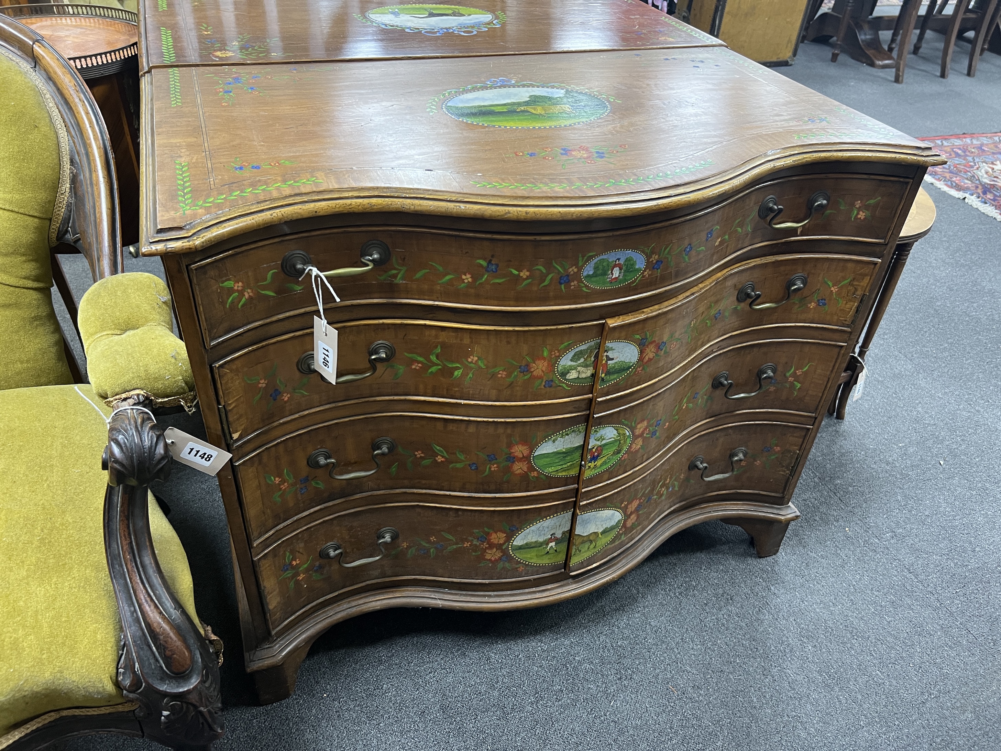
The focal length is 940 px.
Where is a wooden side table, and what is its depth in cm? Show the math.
Position in the image: (883, 298)
Edges: (835, 415), (927, 192)
Size in pixels = √((927 - 835)² + (415 - 192)²) = 241 px
Real size ≈ 45.0 cm
Depth = focal length × real size / size in pixels = 940 × 45.0 / 241 = 175.5 cm
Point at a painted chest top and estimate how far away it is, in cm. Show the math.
Position in the image: (480, 131)
Edges: (149, 149), (918, 143)
Size in pixels = √((918 - 149)² + (149 - 143)²) = 769 px
Real size ≈ 96.3 cm
Depth = focal length × real size / size in pixels = 940 × 96.3 / 769 = 117.7 cm
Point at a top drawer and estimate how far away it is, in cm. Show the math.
Position in the image: (535, 260)
Edges: (199, 301), (895, 215)
Size in pixels = √((895 - 199)² + (301 - 215)²) = 701 px
Real size ≈ 81.0 cm
Depth = focal length × real size / size in pixels = 940 × 81.0 / 701 = 108.6 cm
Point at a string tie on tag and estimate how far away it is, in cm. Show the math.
Position in the image: (319, 290)
Edges: (312, 267), (325, 333)
Size in pixels = √((325 - 312)² + (333 - 267)²) = 67 px
Real size ≈ 7.4 cm
Depth = focal length × real size / size in pixels = 940 × 7.4 / 67 = 103.8 cm
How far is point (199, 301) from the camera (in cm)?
97.7
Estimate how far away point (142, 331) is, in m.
1.034
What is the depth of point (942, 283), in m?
2.480
